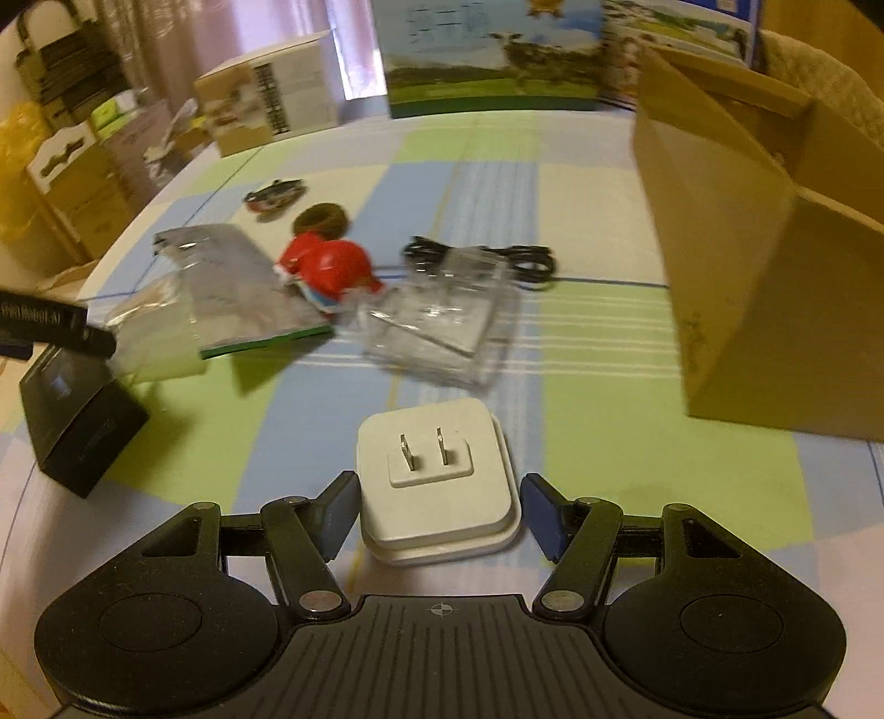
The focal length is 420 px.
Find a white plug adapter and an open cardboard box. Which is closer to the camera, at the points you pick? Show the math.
White plug adapter: at (437, 482), depth ≈ 13.5 cm
Open cardboard box: at (774, 277), depth ≈ 10.8 cm
Compare the depths: 10.8 < 13.5
Answer: open cardboard box
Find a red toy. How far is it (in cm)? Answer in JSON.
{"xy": [326, 266], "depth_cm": 22.3}
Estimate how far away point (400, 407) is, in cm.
20.6
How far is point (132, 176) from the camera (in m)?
0.780
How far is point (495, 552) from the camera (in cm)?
15.8
